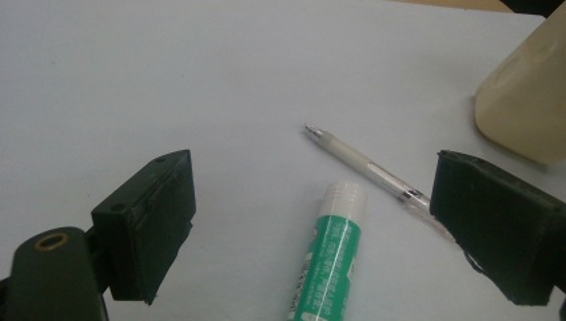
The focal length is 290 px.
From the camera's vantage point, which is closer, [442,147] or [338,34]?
[442,147]

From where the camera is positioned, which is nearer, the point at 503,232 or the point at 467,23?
the point at 503,232

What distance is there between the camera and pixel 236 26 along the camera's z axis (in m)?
0.272

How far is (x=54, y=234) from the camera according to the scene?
6.5 centimetres

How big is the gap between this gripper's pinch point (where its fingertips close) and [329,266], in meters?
0.052

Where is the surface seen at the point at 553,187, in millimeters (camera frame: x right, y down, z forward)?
(238, 25, 251)

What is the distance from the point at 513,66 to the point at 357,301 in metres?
0.240

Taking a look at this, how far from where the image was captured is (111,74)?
0.203 m

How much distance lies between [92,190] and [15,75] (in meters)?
0.102

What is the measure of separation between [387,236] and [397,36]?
0.260 metres

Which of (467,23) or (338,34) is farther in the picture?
(467,23)

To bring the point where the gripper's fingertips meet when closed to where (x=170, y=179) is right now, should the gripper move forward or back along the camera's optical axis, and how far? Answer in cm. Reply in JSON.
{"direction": "back", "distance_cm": 3.3}

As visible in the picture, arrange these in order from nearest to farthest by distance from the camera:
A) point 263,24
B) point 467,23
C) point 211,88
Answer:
point 211,88 → point 263,24 → point 467,23

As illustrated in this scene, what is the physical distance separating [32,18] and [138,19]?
0.072 metres

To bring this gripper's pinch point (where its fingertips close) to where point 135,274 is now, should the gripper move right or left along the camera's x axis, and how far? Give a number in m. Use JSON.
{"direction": "left", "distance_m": 0.044}

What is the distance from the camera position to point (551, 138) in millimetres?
233

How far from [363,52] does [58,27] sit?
268 mm

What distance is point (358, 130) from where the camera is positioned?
0.758 feet

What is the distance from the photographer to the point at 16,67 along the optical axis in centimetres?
18.7

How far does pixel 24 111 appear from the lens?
17.1 centimetres

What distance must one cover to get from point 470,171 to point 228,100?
17.0 cm

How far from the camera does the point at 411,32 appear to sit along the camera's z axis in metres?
0.358

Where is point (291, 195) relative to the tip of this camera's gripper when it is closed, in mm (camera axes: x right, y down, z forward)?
(-4, 16, 70)

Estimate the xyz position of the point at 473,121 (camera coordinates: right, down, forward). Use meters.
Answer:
(0.187, -0.038, 0.279)

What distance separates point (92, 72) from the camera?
0.654 feet

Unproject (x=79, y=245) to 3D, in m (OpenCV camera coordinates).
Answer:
(-0.043, 0.018, 0.061)

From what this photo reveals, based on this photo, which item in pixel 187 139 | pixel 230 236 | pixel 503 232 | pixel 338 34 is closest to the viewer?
pixel 503 232
